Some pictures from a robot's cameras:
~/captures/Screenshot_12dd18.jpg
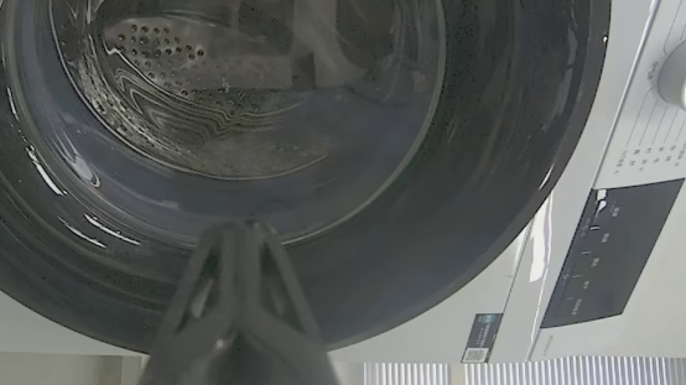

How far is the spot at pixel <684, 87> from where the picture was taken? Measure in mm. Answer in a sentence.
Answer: Along the camera's viewing axis, the spot at pixel <684, 87> is 477 millimeters out.
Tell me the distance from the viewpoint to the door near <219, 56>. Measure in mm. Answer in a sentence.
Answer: Seen from the camera, the door near <219, 56> lies at a depth of 463 millimeters.
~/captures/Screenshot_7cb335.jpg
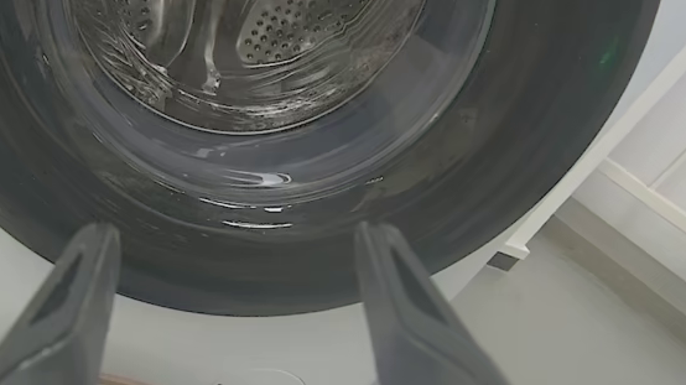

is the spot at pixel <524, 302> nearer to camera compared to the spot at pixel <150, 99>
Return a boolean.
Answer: False
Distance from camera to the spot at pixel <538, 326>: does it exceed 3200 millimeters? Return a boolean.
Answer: False
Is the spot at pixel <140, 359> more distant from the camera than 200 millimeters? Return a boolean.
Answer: True
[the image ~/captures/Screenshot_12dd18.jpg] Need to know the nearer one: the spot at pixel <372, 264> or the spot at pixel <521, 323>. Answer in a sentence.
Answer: From the camera's viewpoint, the closer of the spot at pixel <372, 264> and the spot at pixel <521, 323> is the spot at pixel <372, 264>.
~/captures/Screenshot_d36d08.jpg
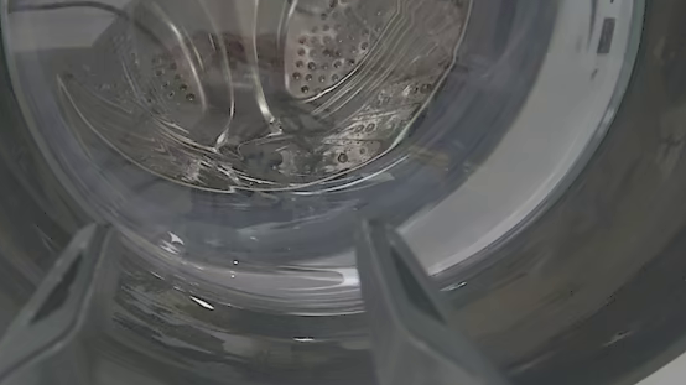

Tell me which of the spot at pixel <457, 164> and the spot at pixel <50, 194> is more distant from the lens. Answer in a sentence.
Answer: Ranking the spot at pixel <457, 164> and the spot at pixel <50, 194> by depth, the farther comes out as the spot at pixel <457, 164>.
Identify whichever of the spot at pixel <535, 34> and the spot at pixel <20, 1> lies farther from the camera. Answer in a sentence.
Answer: Of the spot at pixel <535, 34> and the spot at pixel <20, 1>, the one farther from the camera is the spot at pixel <535, 34>.
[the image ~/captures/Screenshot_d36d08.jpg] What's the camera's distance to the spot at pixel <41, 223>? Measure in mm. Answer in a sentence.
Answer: From the lens, the spot at pixel <41, 223> is about 326 millimeters away.
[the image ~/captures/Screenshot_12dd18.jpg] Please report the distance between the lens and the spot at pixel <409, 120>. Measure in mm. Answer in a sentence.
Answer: The spot at pixel <409, 120> appears at a camera distance of 459 millimeters.
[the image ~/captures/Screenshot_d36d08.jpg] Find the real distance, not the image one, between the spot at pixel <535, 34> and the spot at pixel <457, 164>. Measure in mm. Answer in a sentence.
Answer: A straight line from the spot at pixel <535, 34> to the spot at pixel <457, 164> would be 94 millimeters long.
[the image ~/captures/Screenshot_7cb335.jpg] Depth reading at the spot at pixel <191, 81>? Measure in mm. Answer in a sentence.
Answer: The z-distance from the camera to the spot at pixel <191, 81> is 472 millimeters.
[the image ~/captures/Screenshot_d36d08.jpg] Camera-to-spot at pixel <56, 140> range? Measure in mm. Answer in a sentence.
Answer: The spot at pixel <56, 140> is at a depth of 330 millimeters.
